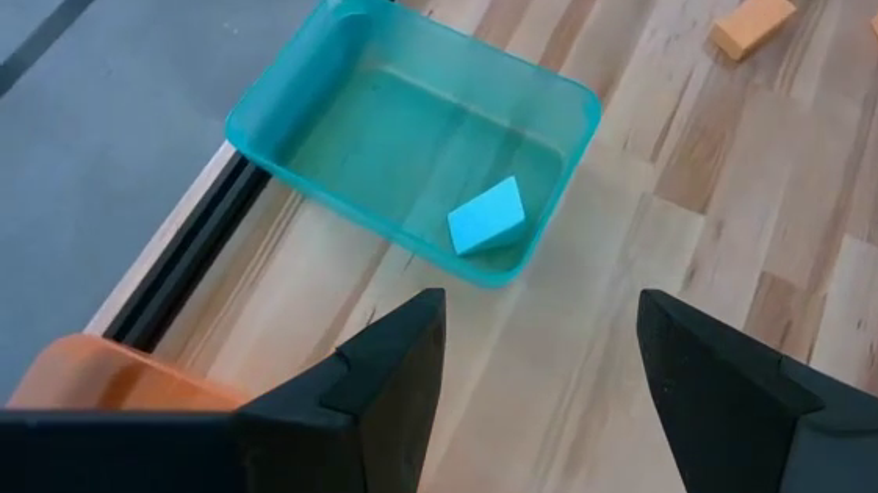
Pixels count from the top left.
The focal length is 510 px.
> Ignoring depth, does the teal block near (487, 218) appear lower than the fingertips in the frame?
nope
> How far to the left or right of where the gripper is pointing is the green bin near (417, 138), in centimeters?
left: 7.0
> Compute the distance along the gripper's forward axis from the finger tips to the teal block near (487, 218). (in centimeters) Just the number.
19.1
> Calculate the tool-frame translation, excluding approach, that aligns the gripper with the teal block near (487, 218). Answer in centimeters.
left: 2.1, then down: 4.4
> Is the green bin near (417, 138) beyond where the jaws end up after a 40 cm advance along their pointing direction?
nope
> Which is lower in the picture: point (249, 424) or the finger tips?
point (249, 424)
